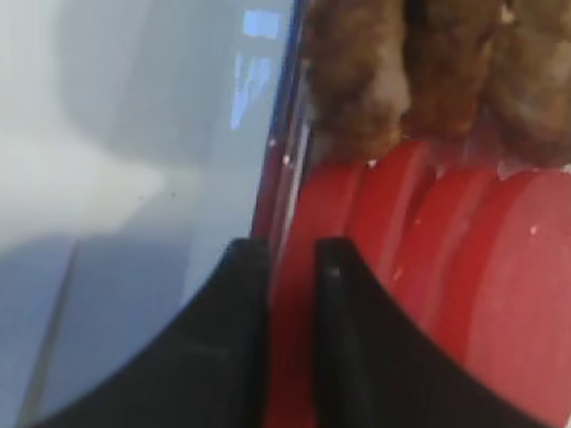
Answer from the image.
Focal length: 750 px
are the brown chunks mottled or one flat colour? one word Mottled
Is the surface at (528, 381) less than 3 inches away from where the picture was taken? (Y/N) N.
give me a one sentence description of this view A close, blurry view of a row of smooth red pieces beside some lumpy brown chunks, with a pale bluish-white surface on the left and dark blurred gripper tips at the bottom.
Say how much deeper the surface at (488, 344) sits than the surface at (250, 318). Tell me briefly. Close to 2.7 inches.
How far into the scene is the tomato slice at (287, 411), counting from the camera? Tell me briefly. Around 4.7 inches.
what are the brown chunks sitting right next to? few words the row of red pieces
